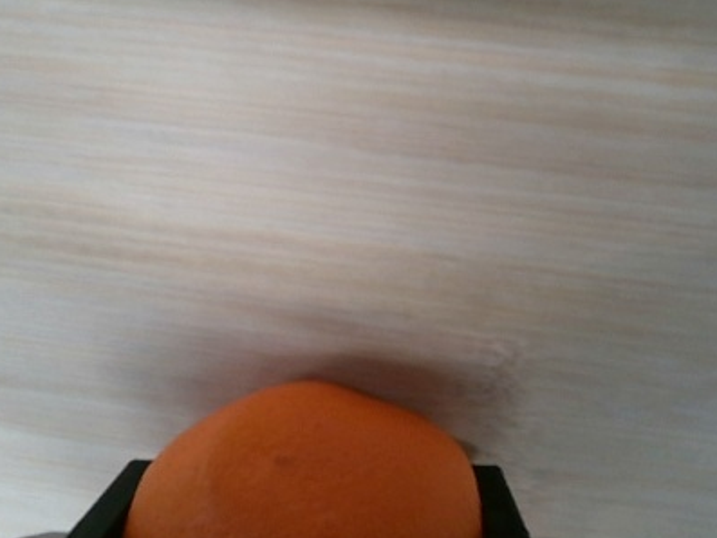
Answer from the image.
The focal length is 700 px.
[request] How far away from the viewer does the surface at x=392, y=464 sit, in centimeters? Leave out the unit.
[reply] 12.6
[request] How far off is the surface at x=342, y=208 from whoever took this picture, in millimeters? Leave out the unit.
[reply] 123
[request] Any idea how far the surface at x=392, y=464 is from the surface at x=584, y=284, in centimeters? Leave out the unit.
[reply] 4.7
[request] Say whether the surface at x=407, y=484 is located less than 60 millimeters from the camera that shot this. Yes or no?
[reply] No.
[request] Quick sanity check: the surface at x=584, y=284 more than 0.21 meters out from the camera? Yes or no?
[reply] No.
